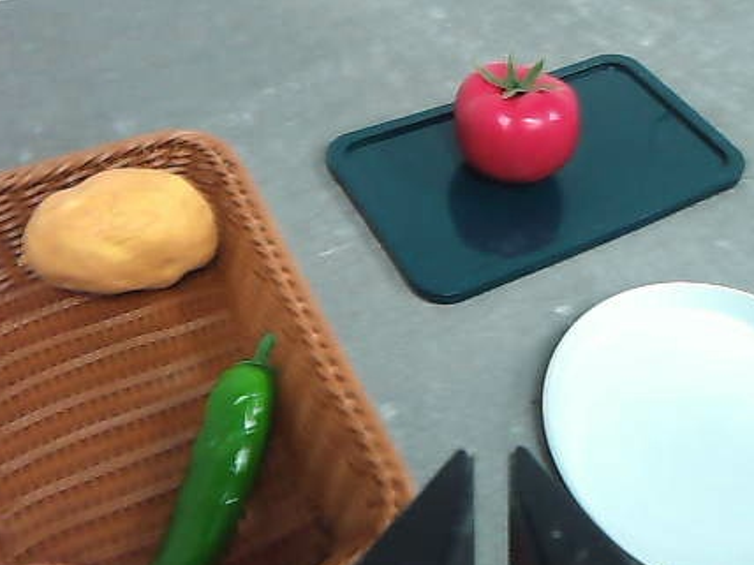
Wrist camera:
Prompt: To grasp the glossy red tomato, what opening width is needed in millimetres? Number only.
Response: 81

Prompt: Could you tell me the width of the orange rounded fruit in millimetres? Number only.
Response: 66

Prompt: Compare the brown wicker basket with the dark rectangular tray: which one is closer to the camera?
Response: brown wicker basket

